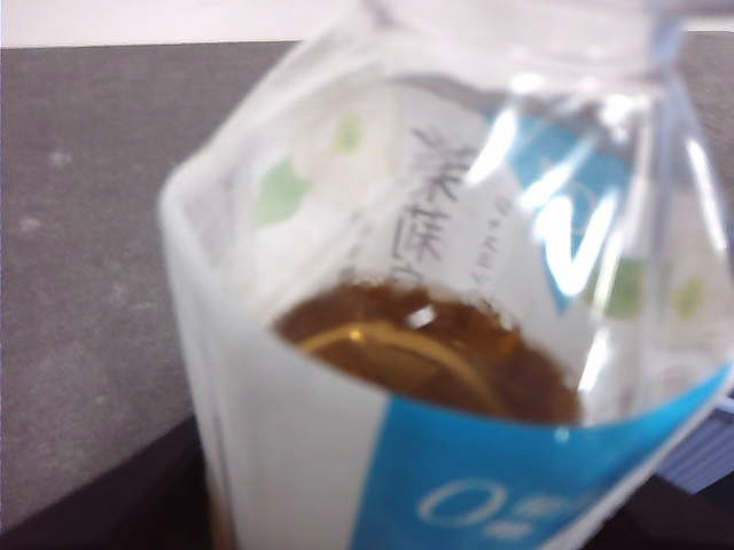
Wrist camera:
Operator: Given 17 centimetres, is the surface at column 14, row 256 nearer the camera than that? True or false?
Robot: False.
